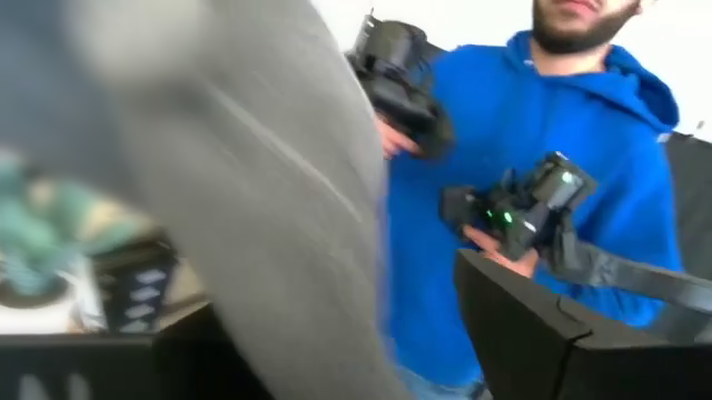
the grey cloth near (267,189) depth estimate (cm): 7
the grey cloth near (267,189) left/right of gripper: left
